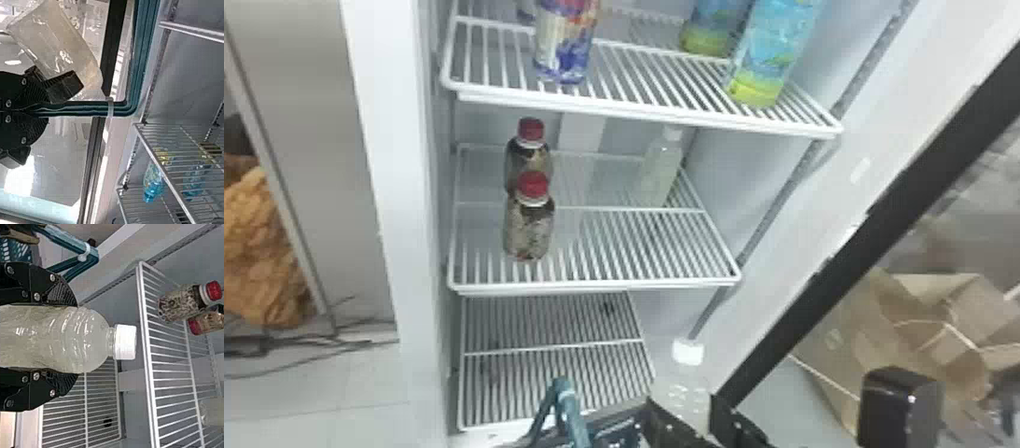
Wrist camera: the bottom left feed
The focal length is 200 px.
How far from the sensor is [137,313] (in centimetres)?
76.9

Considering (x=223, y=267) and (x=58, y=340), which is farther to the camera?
(x=223, y=267)

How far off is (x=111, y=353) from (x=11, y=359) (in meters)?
0.071

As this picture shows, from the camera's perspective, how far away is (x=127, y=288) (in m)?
0.575

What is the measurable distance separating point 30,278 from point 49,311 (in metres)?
0.027

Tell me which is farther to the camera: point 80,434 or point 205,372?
point 80,434

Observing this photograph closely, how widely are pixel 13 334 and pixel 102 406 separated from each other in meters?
0.772

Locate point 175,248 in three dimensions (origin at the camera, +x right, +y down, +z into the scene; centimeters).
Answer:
(13.4, -18.7, 41.6)

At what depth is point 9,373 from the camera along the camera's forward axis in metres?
0.124

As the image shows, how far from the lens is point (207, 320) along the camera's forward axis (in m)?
0.472

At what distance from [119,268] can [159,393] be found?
0.485 meters

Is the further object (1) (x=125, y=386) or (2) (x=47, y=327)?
(1) (x=125, y=386)

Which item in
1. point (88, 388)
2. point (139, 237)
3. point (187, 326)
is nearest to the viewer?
point (139, 237)

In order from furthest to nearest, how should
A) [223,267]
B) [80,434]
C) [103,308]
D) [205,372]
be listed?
[80,434], [103,308], [205,372], [223,267]

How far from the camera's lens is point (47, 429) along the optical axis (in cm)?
71.9

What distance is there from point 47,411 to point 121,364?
37.3cm

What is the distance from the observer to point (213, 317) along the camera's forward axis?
1.514ft

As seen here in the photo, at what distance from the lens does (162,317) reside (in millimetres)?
435

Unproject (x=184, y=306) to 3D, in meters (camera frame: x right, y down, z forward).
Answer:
(0.144, -0.059, 0.387)

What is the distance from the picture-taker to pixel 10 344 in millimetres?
153

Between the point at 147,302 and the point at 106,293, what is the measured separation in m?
0.180

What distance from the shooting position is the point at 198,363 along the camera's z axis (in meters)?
0.623

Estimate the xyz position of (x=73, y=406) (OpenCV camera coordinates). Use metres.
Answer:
(-0.142, 0.266, 0.793)
